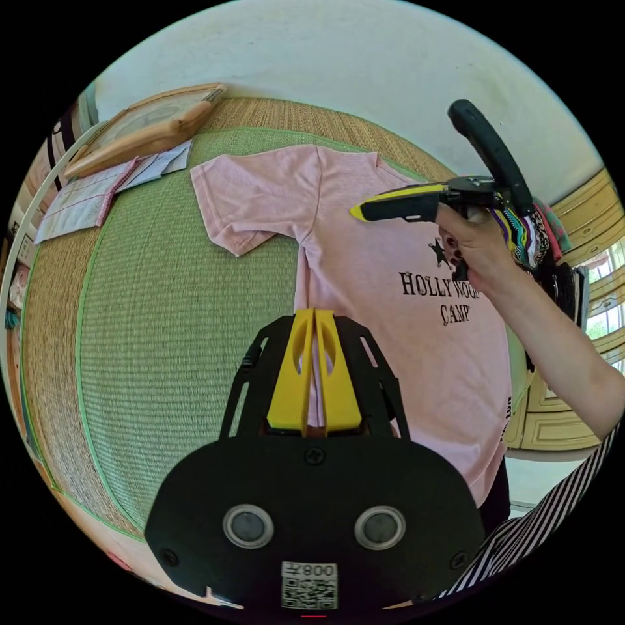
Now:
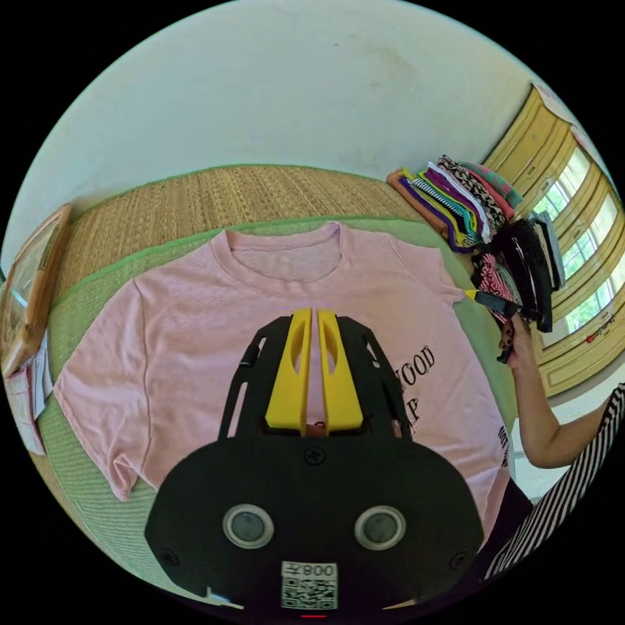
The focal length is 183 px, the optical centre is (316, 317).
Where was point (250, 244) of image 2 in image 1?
[382, 164]
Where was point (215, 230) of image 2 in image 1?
[359, 148]
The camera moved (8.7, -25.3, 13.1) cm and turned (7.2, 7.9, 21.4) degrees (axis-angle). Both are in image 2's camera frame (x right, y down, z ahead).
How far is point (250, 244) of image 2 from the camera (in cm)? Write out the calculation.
In image 1: (382, 164)
Lens distortion: too large to triangulate
Estimated depth ≈ 29.7 cm
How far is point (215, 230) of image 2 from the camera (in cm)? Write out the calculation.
In image 1: (359, 148)
Lens distortion: too large to triangulate
Estimated depth ≈ 29.4 cm
